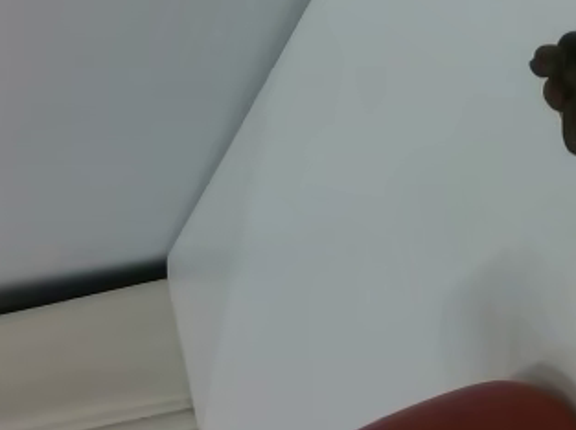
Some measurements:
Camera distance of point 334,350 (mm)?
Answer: About 676mm
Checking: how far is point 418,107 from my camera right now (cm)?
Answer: About 52cm
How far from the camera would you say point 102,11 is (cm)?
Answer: About 61cm
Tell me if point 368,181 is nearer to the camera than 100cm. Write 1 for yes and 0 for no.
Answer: 1
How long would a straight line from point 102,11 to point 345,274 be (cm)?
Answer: About 20cm
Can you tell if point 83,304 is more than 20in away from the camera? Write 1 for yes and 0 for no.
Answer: 1
